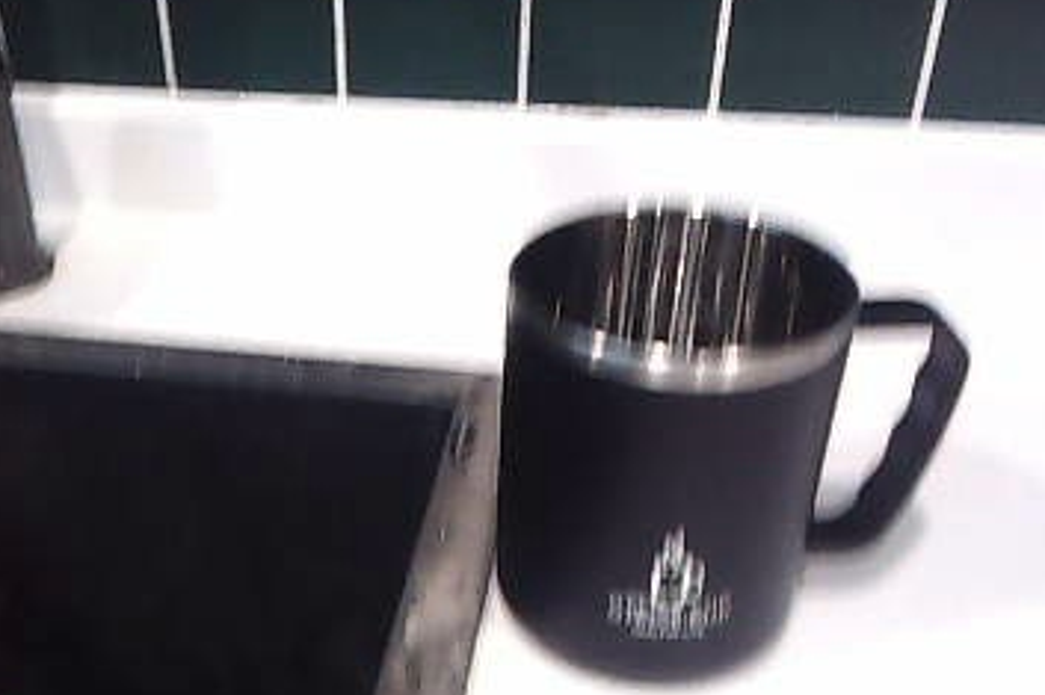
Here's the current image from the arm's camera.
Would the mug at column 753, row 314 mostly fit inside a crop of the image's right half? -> yes
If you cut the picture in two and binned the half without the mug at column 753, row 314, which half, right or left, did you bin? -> left
